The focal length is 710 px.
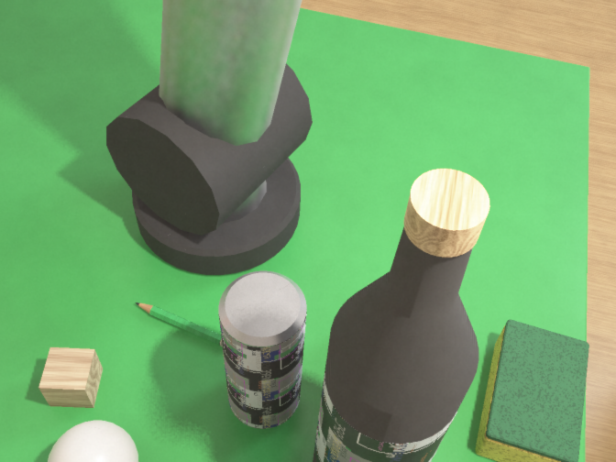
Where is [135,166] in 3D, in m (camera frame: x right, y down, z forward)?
(-0.131, -0.049, 0.543)

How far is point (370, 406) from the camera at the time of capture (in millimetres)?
336

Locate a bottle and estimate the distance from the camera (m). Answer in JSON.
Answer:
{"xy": [406, 335], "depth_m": 0.311}

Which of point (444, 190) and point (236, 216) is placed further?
point (236, 216)

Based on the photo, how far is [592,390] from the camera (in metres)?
1.20

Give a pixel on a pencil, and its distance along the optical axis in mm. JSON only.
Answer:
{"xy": [182, 323], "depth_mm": 560}

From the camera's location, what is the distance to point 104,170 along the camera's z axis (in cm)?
66.2

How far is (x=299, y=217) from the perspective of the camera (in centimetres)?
63.8

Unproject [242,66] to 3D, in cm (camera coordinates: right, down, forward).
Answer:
(-4.0, -10.2, 44.0)

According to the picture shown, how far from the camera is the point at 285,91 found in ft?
1.78

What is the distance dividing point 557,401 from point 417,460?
159 millimetres

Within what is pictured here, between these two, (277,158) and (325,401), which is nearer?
(325,401)

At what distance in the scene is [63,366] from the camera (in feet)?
1.67

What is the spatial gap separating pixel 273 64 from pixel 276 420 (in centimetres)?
24.7

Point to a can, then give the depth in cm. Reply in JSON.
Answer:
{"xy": [263, 346], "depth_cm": 41.5}

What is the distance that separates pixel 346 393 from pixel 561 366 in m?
0.24

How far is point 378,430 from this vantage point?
35.3 centimetres

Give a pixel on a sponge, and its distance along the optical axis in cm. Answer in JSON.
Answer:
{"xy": [533, 397], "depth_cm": 50.0}

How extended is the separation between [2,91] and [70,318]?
28.2 cm

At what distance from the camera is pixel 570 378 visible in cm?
51.0

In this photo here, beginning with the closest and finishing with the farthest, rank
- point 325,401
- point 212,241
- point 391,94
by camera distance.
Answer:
point 325,401, point 212,241, point 391,94
